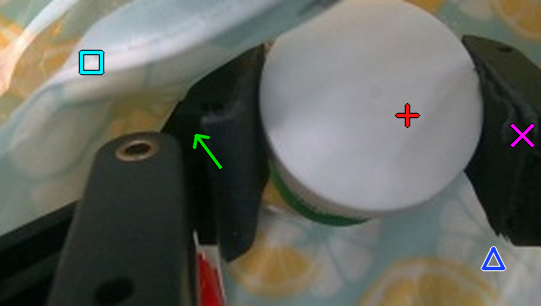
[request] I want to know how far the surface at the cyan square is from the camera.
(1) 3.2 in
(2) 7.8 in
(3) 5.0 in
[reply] (1) 3.2 in
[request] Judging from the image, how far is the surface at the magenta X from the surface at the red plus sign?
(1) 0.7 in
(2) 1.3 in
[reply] (1) 0.7 in
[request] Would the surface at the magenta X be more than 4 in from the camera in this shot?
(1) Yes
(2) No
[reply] (2) No
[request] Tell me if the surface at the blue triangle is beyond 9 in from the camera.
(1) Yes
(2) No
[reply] (2) No
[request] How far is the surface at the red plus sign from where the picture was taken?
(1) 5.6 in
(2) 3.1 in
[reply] (2) 3.1 in
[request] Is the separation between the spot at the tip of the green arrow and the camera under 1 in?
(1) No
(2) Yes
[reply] (1) No
